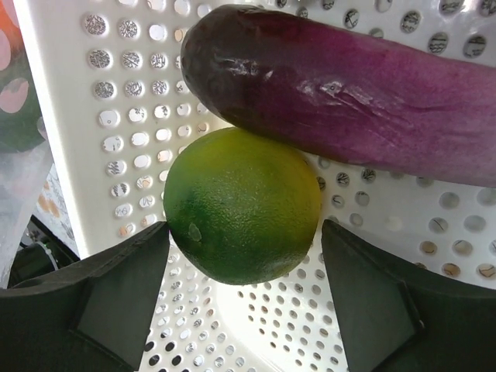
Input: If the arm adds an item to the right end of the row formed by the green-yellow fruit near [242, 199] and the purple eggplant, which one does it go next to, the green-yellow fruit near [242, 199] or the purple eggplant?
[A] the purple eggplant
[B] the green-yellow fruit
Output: A
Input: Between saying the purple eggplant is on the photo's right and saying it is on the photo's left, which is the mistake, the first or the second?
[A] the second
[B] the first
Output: A
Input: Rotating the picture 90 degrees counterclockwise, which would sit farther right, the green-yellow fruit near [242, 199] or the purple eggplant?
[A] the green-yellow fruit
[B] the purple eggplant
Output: A
